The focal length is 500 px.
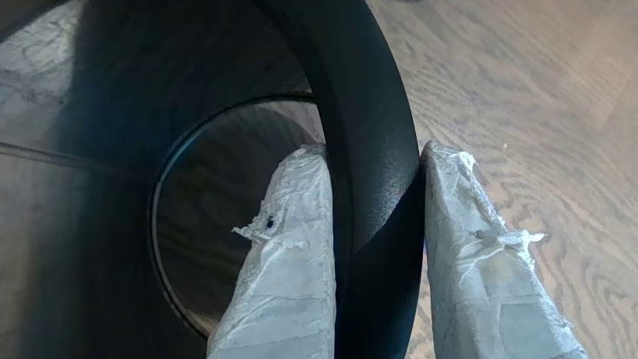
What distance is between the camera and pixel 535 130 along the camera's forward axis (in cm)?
53.5

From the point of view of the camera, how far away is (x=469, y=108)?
51.7cm

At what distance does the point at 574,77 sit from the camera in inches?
21.79

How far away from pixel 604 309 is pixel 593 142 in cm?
18.6

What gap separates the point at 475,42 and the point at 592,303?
0.31 meters

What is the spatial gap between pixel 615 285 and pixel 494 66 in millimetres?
280

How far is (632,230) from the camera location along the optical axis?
1.823ft

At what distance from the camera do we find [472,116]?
518 millimetres

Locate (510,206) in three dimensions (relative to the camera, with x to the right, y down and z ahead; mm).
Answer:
(202, 29, 520)

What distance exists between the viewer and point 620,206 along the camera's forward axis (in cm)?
55.4

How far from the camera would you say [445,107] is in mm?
510

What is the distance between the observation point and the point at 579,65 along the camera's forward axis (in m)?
0.56

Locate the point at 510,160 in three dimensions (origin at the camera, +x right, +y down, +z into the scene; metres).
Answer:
(0.205, -0.020, 0.524)

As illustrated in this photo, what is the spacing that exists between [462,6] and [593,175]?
238mm

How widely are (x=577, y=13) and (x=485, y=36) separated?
12.7cm

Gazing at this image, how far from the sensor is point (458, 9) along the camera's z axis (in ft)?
1.72

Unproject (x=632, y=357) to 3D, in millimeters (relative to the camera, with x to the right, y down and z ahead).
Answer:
(354, 200, 541)

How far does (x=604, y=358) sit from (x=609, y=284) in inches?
3.19
